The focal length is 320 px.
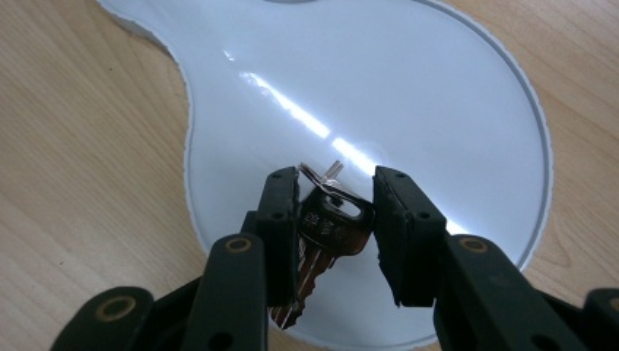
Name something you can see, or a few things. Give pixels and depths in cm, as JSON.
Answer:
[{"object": "glossy dish", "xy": [408, 94], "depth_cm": 15.2}]

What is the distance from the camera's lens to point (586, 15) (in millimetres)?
161

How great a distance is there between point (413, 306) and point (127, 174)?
5.81 inches

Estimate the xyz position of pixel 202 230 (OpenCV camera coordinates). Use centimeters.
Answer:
(-4.9, 2.6, 14.7)

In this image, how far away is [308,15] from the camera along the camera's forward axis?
15.6 centimetres

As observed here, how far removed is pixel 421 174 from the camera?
149 millimetres

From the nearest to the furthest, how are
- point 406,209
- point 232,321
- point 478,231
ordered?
point 232,321
point 406,209
point 478,231

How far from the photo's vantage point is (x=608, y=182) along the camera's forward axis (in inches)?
6.15

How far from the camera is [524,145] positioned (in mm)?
148

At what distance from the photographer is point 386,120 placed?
152mm

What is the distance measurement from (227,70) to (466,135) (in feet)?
0.389

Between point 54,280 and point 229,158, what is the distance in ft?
0.359

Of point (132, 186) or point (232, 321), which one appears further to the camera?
point (132, 186)

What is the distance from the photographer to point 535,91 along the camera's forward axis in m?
0.159

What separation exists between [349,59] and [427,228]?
106 millimetres

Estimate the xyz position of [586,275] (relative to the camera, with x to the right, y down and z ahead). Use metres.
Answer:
(0.135, 0.049, 0.153)

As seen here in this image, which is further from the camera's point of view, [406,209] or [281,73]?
[281,73]

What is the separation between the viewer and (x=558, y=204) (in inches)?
6.13
